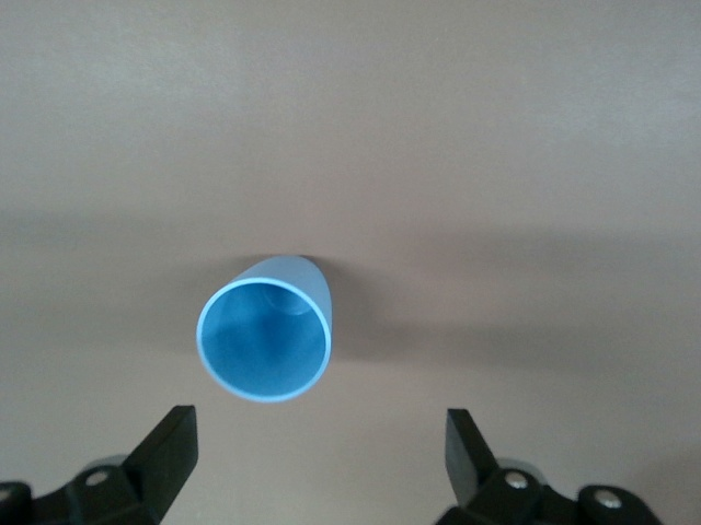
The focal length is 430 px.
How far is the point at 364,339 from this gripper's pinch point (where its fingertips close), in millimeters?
192

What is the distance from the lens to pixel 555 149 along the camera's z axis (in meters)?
0.308

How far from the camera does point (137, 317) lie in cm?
35.5

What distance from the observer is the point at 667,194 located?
12.37 inches

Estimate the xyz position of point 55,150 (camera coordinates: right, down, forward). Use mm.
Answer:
(-227, -87, 319)

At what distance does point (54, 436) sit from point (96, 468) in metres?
0.372

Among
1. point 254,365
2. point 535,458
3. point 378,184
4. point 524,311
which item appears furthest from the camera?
point 535,458

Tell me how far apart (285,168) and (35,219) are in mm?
206

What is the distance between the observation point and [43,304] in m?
0.355

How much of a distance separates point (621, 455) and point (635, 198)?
0.763 ft

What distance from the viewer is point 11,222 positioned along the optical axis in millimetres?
336

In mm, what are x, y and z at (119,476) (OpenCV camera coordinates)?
(-59, 54, 106)

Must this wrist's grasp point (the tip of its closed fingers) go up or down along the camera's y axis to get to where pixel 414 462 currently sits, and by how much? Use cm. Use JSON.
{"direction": "down", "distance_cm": 12.2}

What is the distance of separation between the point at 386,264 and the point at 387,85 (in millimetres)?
132

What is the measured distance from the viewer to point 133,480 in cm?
11.2

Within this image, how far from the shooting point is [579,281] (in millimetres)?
334

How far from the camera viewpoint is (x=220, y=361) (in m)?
0.265

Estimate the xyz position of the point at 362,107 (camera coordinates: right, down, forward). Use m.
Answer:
(0.006, -0.113, 0.304)

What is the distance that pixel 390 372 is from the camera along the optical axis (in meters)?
0.362

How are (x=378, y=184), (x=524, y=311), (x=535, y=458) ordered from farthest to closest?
(x=535, y=458) > (x=524, y=311) > (x=378, y=184)

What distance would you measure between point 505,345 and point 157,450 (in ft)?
0.969

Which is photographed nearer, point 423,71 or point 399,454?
point 423,71

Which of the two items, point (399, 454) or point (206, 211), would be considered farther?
point (399, 454)

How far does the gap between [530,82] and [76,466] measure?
1.689ft

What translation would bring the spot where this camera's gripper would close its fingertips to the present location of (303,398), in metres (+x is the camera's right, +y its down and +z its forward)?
(-0.033, 0.059, 0.208)

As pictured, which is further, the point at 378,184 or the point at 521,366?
the point at 521,366

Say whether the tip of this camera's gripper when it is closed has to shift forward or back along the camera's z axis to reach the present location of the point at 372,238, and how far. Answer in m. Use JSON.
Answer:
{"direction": "forward", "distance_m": 0.167}
